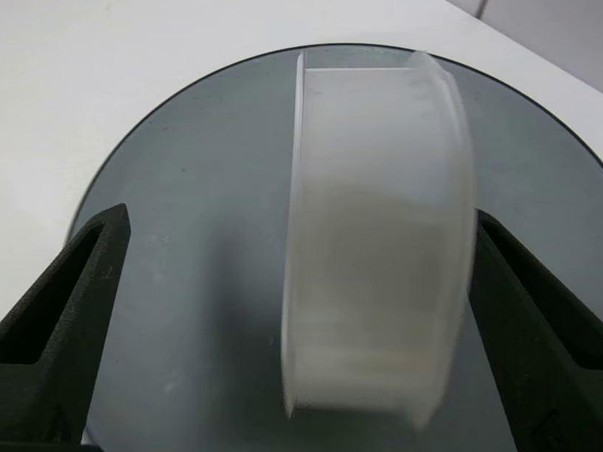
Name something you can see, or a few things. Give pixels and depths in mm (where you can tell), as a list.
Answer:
- plate (183, 215): 230 mm
- bowl (374, 251)

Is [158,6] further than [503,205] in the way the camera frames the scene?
Yes

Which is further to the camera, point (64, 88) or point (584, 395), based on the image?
point (64, 88)

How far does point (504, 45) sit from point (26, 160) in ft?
0.949

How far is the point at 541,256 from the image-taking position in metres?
0.228

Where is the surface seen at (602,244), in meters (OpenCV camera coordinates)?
(0.131, 0.009, 0.226)

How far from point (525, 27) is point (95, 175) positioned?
25.4 centimetres

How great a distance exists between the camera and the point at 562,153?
0.247 m

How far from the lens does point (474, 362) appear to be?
20.5 cm

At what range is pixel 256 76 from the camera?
269mm

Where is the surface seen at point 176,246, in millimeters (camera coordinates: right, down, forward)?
(-60, 10, 223)

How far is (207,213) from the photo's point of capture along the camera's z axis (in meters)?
0.233

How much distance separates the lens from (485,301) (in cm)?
11.9

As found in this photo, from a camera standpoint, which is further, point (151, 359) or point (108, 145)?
point (108, 145)

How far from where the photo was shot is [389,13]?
32.5cm

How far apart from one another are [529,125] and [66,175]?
24.4 cm

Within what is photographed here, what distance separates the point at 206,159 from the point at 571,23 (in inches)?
7.96

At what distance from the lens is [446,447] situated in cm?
18.9
